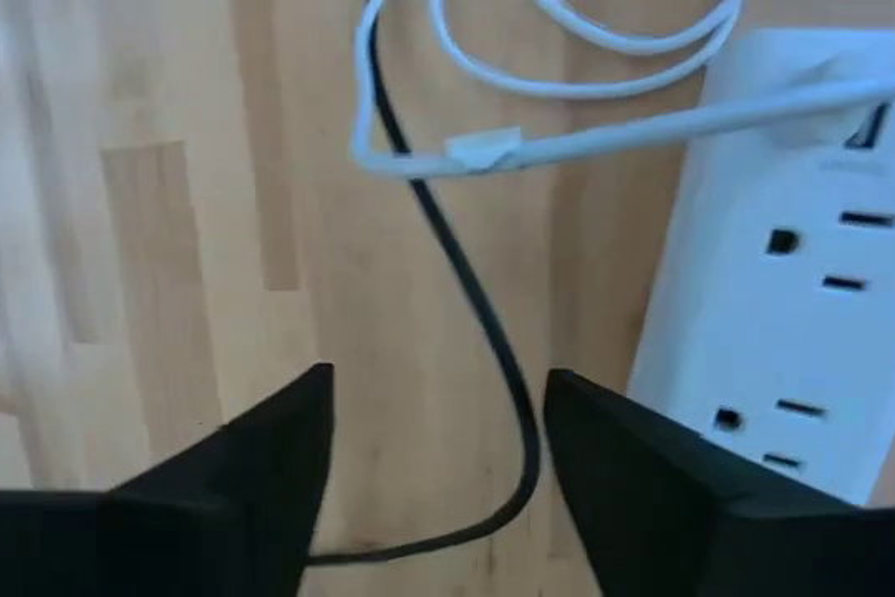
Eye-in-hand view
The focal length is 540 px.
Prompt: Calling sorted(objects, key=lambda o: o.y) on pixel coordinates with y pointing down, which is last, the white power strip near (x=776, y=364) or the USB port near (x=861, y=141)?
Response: the white power strip

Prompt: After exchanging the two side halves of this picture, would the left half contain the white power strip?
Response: yes

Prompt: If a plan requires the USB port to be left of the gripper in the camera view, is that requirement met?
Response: no

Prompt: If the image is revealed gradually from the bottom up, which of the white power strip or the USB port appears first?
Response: the white power strip

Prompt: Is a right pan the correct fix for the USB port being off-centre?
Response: yes

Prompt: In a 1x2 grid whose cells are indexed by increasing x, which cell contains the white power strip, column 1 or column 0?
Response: column 1

